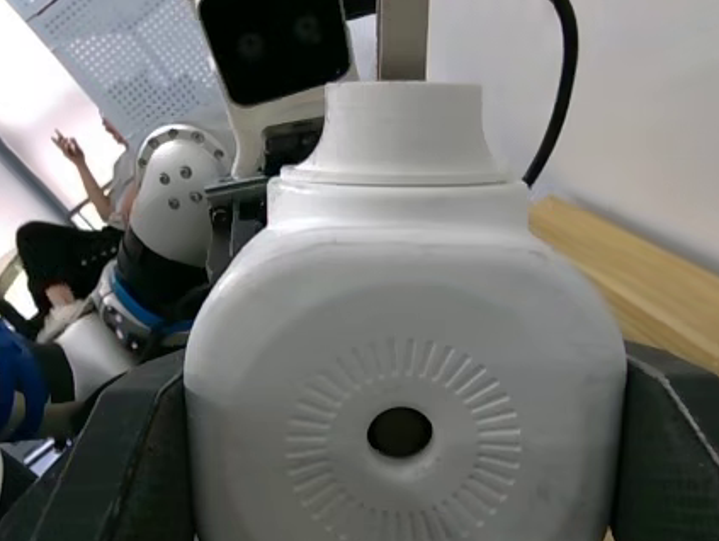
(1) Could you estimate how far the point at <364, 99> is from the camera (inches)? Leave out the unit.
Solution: 3.4
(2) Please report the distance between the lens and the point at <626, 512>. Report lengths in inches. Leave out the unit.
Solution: 3.4
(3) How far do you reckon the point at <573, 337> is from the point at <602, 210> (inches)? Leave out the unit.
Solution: 23.5
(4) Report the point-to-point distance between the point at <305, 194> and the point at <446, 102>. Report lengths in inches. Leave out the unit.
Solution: 0.8
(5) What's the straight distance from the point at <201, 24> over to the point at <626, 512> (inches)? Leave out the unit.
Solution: 6.8
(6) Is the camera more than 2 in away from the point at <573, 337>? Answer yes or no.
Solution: Yes
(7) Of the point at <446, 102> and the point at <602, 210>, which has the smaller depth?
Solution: point at <446, 102>
